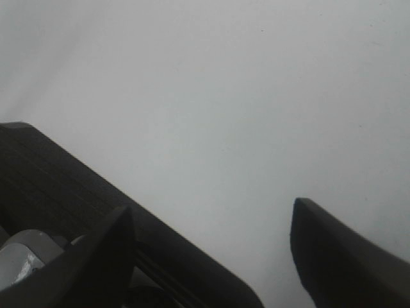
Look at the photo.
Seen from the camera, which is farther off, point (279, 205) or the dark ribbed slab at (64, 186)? The dark ribbed slab at (64, 186).
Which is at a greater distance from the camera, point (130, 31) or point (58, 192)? Point (130, 31).
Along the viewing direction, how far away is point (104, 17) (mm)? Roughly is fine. 410 mm.
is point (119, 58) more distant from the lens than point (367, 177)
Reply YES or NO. YES.
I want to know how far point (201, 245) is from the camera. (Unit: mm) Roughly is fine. 281 mm.
